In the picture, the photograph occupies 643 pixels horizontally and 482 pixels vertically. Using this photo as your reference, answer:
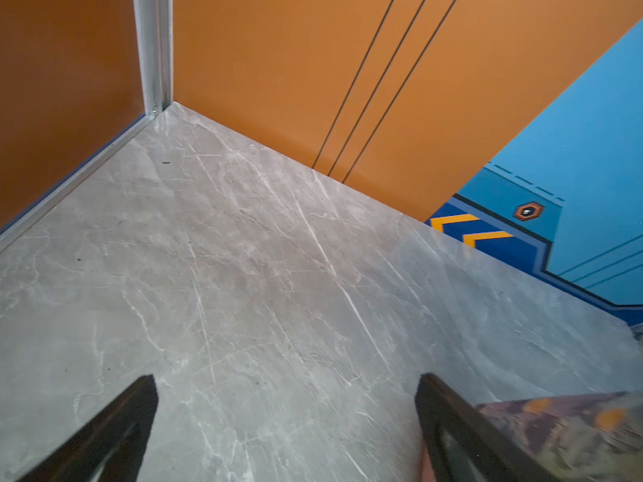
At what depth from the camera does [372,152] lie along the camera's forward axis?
0.546 meters

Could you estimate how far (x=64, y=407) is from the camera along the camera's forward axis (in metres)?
0.225

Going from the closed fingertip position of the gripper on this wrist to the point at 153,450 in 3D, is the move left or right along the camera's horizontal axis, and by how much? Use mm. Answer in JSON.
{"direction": "left", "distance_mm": 146}

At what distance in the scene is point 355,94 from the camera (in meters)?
0.473

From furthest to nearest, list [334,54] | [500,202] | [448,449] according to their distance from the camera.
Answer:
[500,202]
[334,54]
[448,449]

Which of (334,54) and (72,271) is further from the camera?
(334,54)

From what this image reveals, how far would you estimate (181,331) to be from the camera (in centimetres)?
30.0

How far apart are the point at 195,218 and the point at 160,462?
0.897ft

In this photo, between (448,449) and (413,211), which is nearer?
(448,449)

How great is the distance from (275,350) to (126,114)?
458mm

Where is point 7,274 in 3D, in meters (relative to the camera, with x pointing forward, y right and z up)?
(0.254, -0.340, -0.035)

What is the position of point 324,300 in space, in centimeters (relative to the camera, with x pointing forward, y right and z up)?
(40.6, 0.1, -8.3)

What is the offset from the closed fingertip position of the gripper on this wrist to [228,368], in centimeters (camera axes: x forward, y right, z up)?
(20.6, -9.6, -8.9)

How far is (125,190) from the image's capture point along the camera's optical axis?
14.27 inches

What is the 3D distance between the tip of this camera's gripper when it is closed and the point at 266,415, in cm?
24.3

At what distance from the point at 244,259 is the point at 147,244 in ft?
0.428

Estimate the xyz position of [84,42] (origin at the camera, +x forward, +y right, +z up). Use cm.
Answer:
(31.9, -31.5, 24.8)

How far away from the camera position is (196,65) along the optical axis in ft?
1.543

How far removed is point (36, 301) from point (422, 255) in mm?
585

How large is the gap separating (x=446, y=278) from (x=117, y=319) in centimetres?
53.4

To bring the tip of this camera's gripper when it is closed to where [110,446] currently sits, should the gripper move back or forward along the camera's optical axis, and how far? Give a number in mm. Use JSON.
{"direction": "back", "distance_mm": 30}

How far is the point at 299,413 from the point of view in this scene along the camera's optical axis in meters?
0.309

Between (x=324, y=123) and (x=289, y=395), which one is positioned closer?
(x=289, y=395)

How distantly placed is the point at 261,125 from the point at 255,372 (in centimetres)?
43.0

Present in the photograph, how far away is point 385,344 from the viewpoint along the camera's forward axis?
0.408 m

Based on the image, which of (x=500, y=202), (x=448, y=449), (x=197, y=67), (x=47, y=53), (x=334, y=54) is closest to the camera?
(x=448, y=449)

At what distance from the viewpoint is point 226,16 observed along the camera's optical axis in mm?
414
